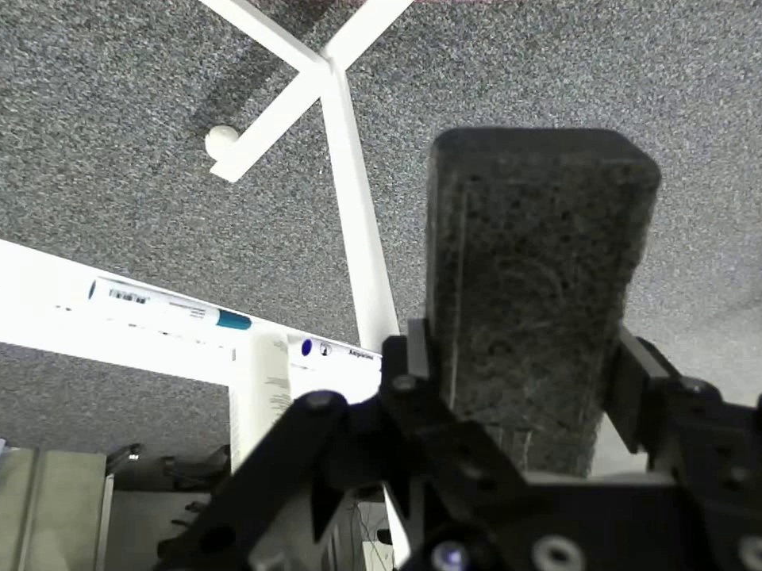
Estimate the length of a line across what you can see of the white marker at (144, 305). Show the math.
Actual span ≈ 10.2 cm
Endpoints: (89, 291), (223, 327)
Span in pixels = √((223 - 89)² + (327 - 291)²) = 139 px
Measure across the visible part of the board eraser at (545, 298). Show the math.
Actual span ≈ 5.2 cm
Endpoints: (427, 288), (623, 305)
Span in pixels = √((623 - 427)² + (305 - 288)²) = 197 px
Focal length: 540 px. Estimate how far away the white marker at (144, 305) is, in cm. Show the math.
Distance = focal length × actual span / span in pixels = 540 × 10.2 / 139 = 39.6 cm
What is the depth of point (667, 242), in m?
2.030
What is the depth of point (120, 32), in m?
1.020
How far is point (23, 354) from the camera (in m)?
1.848
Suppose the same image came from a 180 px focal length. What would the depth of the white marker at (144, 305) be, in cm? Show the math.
Distance = focal length × actual span / span in pixels = 180 × 10.2 / 139 = 13.2 cm
